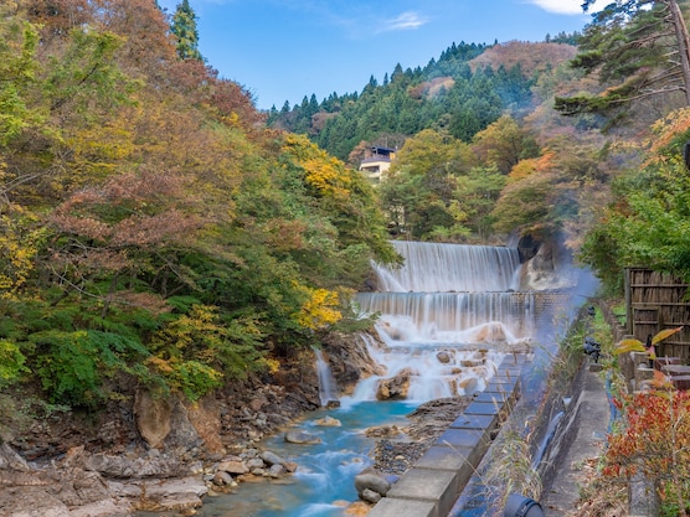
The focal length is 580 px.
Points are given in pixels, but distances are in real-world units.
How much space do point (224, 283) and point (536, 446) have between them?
8.15 m

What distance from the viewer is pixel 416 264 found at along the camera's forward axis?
30.2 metres

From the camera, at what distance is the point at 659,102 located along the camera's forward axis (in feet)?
70.5

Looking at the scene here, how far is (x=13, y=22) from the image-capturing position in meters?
9.10

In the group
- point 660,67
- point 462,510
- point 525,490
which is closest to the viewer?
point 525,490

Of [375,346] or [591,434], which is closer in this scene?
[591,434]

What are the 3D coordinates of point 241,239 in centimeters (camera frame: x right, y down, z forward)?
(-207, -37, 1156)

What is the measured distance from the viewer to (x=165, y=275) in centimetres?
1097

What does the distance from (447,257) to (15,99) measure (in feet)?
84.5

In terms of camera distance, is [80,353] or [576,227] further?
[576,227]

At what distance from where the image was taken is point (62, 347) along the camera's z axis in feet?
28.0

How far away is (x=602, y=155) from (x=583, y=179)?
27.8 ft

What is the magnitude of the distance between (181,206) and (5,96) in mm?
2990

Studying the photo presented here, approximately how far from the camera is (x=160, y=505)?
314 inches

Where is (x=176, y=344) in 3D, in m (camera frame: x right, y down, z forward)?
(-2.98, 1.52, 10.23)

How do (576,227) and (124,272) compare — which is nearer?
(124,272)

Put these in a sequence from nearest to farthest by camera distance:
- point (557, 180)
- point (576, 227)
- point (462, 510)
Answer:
point (462, 510), point (576, 227), point (557, 180)

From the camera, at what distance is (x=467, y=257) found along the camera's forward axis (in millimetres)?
32027

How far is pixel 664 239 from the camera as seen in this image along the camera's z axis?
7.18m

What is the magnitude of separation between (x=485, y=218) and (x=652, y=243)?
96.7ft

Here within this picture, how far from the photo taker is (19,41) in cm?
989

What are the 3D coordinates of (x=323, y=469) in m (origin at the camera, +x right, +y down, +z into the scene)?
(-0.37, 3.63, 9.98)

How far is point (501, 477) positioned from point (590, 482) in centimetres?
63
